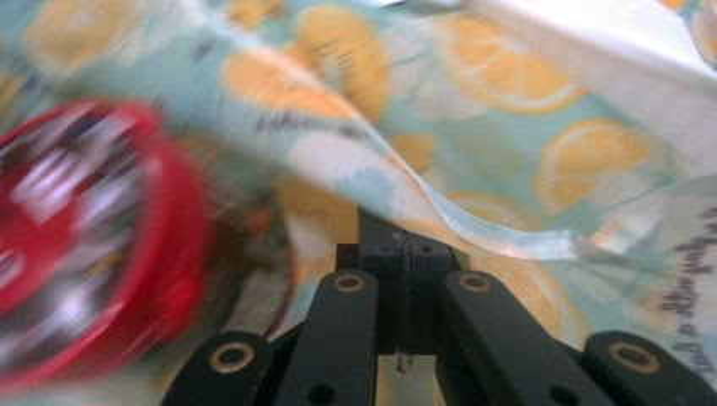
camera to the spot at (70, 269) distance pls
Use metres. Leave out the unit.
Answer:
0.070
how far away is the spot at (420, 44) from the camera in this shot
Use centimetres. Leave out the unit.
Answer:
11.2
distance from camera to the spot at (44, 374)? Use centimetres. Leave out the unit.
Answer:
6.6
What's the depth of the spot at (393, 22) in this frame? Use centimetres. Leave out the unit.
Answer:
11.5
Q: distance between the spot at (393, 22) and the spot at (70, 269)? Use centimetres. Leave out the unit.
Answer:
10.6
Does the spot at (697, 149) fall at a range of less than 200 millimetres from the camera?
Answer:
yep
